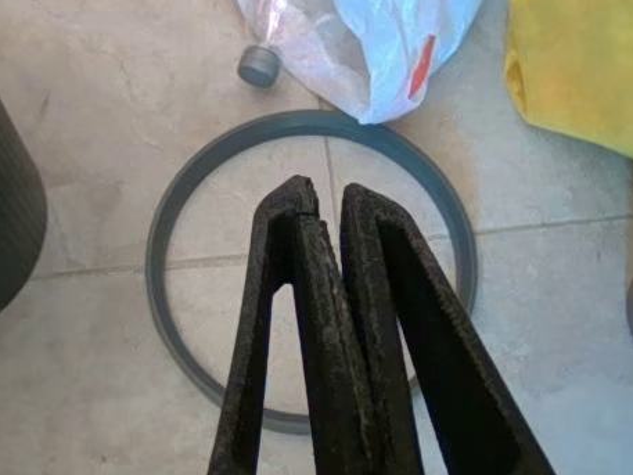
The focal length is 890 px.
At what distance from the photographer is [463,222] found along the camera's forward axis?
69.3cm

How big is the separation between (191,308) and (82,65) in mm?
230

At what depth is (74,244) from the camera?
0.69m

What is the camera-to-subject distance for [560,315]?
27.02 inches

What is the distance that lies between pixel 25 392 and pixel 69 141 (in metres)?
0.21

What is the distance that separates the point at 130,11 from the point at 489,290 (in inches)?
14.95

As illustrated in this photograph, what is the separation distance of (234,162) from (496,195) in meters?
0.21

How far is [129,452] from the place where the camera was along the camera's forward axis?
2.116 feet

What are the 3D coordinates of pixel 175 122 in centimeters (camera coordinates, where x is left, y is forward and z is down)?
(11.6, 72.1, -9.4)

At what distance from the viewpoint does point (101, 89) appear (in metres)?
0.73

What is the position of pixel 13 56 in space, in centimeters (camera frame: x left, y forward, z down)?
(25.7, 73.0, -15.3)

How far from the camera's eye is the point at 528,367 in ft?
2.21

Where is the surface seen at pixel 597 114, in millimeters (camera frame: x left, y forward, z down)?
(-206, 655, -90)

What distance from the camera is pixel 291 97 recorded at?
0.73 metres

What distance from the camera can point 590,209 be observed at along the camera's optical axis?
2.330 ft

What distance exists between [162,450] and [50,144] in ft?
0.87

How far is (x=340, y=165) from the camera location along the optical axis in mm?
717

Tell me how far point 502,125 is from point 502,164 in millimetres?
34
